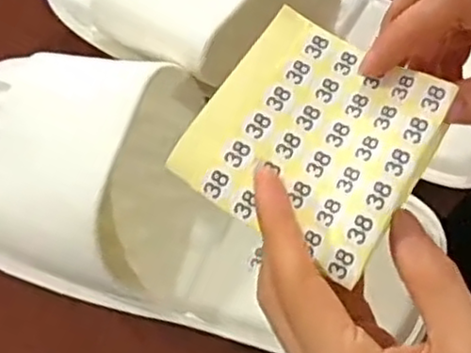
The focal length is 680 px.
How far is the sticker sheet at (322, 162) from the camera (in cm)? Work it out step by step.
Edge pixels: (448, 82), (330, 281)
True size ≈ 8.9 cm
Size in the image = √((448 − 330)² + (281 − 82)²) = 231 px
Distance = focal length × true size ÷ size in the image = 680 × 8.9 ÷ 231 = 26.2 cm
